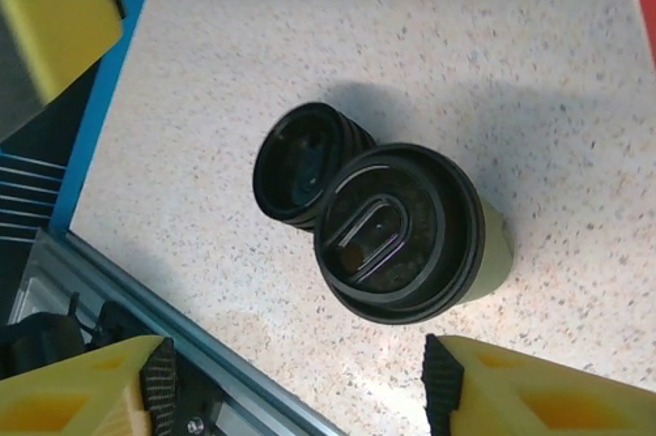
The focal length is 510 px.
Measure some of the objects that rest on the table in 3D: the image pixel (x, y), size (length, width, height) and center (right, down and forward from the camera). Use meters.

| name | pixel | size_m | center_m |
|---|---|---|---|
| black plastic cup | [403, 235] | [0.078, 0.078, 0.124] | [0.063, 0.014, 0.288] |

